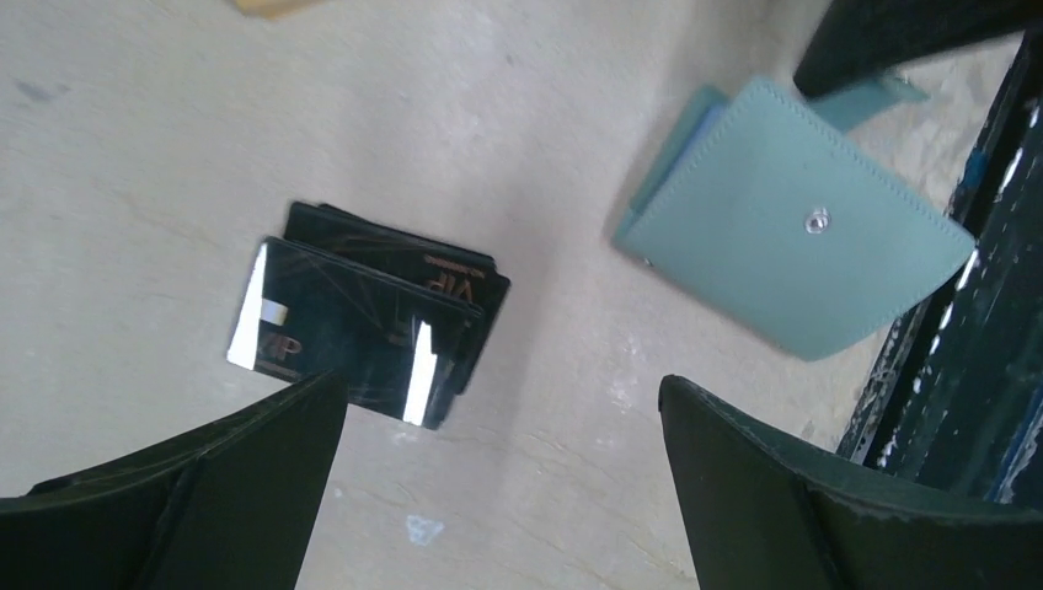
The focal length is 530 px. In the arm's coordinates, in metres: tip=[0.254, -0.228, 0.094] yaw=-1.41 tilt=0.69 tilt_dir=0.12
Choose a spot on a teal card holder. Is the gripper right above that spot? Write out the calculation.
Teal card holder: at (773, 221)
Spot straight below the gripper: (501, 326)
Error right in the image: about 0.101 m
Error up in the image: about 0.046 m
Image right, in the arm's axes = (cos(yaw), sin(yaw)) = (cos(-1.41), sin(-1.41)) = (0.160, -0.987)
Image up, in the arm's axes = (-sin(yaw), cos(yaw)) = (0.987, 0.160)
Move = error right * image right + error up * image up = 0.101 * (0.160, -0.987) + 0.046 * (0.987, 0.160) = (0.062, -0.092) m
Goal = tip + move = (0.254, -0.228) + (0.062, -0.092) = (0.316, -0.320) m
Length of the move = sqrt(0.062^2 + (-0.092)^2) = 0.111 m
Lined up (within 0.02 m)? 0.111 >= 0.02, so no
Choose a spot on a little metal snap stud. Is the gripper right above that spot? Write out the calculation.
Little metal snap stud: at (816, 221)
Spot straight below the gripper: (501, 326)
Error right in the image: about 0.115 m
Error up in the image: about 0.047 m
Image right, in the arm's axes = (cos(yaw), sin(yaw)) = (cos(-1.41), sin(-1.41)) = (0.160, -0.987)
Image up, in the arm's axes = (-sin(yaw), cos(yaw)) = (0.987, 0.160)
Move = error right * image right + error up * image up = 0.115 * (0.160, -0.987) + 0.047 * (0.987, 0.160) = (0.065, -0.106) m
Goal = tip + move = (0.254, -0.228) + (0.065, -0.106) = (0.319, -0.334) m
Length of the move = sqrt(0.065^2 + (-0.106)^2) = 0.124 m
Lined up (within 0.02 m)? 0.124 >= 0.02, so no
